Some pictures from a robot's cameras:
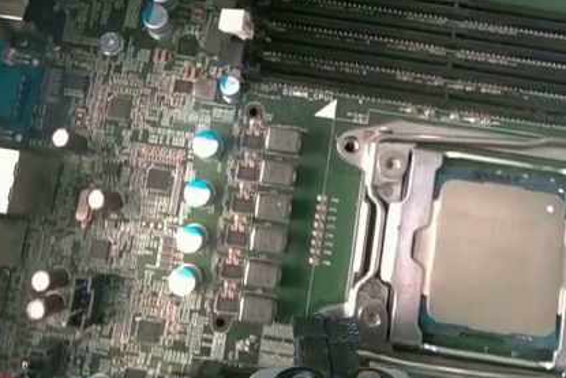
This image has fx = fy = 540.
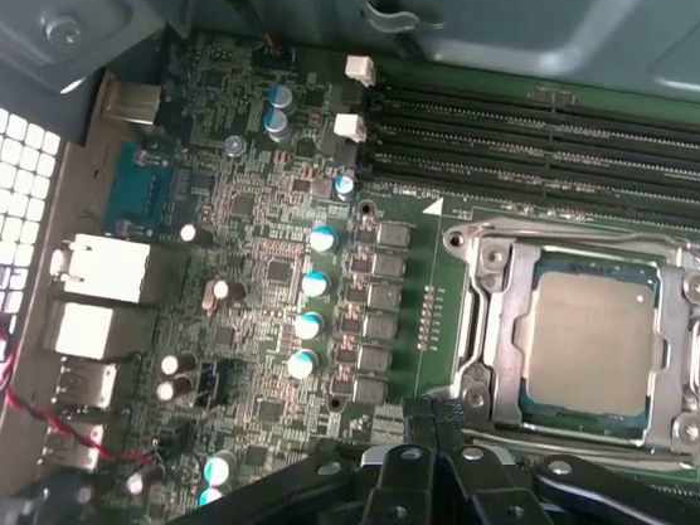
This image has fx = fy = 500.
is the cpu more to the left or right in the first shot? Right
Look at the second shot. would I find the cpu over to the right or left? Right
